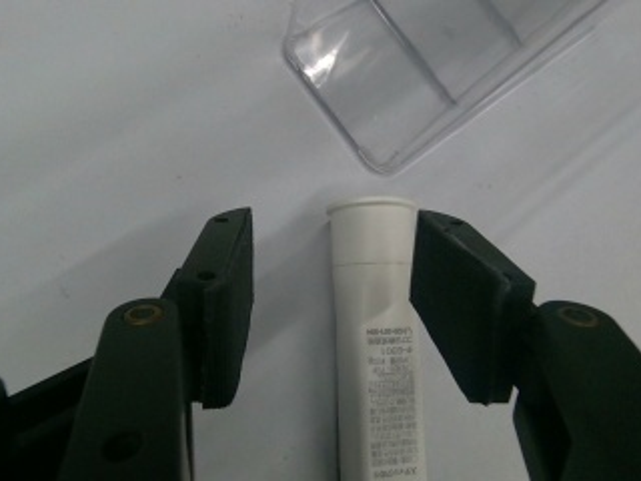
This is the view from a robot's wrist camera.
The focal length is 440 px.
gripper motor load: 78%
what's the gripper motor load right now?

it's at 78%

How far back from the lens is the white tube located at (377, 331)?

0.131 m

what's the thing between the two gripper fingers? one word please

tube

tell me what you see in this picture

a white capped tube with small printed text lies on a white surface between two dark gripper fingers, with part of a clear plastic tray at the top.

